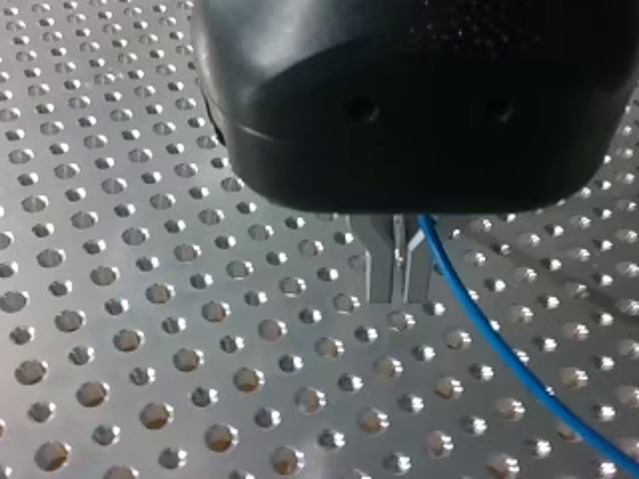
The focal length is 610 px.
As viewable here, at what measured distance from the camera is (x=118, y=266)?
21.5cm

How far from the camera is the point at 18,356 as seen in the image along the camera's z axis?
0.19 metres

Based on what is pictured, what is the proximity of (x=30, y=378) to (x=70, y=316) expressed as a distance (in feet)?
0.08

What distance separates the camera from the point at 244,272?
0.722ft

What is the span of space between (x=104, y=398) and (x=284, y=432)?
0.05m

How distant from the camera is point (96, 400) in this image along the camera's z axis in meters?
0.18

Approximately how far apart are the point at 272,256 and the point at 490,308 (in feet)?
0.27

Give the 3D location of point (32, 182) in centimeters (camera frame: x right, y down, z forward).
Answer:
(-11.0, -2.2, 24.2)

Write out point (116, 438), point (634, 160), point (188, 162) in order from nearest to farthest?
point (116, 438)
point (188, 162)
point (634, 160)

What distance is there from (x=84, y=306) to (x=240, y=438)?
6.9cm

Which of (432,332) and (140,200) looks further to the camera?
(140,200)

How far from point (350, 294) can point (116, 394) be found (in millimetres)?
83

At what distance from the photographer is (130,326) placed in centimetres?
19.9

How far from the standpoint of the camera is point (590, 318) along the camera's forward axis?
0.716 feet

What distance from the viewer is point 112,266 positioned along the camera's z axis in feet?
0.70

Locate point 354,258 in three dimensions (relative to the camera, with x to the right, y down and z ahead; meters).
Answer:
(0.013, 0.007, 0.229)

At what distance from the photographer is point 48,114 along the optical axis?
0.873 feet

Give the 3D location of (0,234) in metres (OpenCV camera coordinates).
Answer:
(-0.112, -0.002, 0.221)

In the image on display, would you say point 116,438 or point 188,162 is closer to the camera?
point 116,438

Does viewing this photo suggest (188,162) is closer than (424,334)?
No

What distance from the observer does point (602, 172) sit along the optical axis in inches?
10.90

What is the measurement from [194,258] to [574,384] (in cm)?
13.9

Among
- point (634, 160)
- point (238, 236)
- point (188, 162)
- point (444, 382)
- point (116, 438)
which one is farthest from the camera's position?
point (634, 160)
